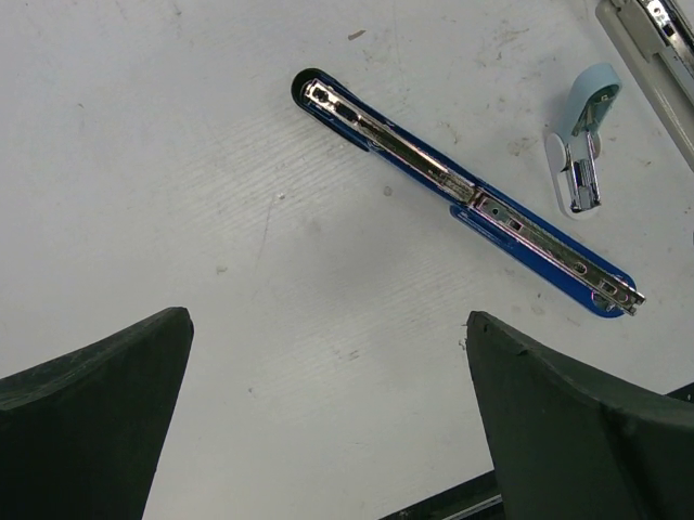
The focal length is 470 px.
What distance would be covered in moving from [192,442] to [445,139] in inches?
12.15

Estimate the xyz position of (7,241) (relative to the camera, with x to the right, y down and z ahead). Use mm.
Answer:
(-259, -14, 352)

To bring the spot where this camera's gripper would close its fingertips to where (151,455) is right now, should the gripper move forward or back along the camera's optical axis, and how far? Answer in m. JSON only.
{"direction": "back", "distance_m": 0.030}

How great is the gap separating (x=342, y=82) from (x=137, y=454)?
11.19 inches

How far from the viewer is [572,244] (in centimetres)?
34.2

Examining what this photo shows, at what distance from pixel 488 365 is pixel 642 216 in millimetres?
289

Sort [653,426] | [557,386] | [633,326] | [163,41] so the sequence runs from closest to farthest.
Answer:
[653,426] → [557,386] → [163,41] → [633,326]

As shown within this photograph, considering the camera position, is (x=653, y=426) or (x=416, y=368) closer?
(x=653, y=426)

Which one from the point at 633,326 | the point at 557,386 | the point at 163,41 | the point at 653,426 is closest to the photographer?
the point at 653,426

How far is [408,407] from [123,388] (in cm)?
29.8

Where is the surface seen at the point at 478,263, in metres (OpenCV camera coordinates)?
(0.098, 0.003, 0.351)

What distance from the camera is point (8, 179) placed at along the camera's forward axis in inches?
13.57

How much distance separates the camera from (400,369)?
14.38 inches

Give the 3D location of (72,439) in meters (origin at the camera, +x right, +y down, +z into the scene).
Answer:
(-0.050, 0.033, 0.084)

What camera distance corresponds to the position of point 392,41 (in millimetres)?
327

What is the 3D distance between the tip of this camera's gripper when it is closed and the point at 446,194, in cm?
19.5

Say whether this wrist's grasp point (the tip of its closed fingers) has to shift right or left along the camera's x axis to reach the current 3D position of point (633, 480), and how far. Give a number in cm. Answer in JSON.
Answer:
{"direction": "right", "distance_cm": 4.5}

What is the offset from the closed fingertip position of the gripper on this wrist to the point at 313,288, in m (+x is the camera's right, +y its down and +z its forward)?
(-0.019, 0.003, 0.206)

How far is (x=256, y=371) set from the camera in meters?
0.367

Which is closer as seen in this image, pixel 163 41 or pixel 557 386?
pixel 557 386

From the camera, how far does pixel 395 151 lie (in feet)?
1.025

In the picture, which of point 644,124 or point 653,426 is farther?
point 644,124

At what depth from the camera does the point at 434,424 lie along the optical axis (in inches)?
14.66

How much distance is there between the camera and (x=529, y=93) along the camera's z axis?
0.332 m

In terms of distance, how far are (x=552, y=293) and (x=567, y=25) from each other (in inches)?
7.46

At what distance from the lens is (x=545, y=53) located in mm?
327

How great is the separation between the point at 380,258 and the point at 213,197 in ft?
0.431
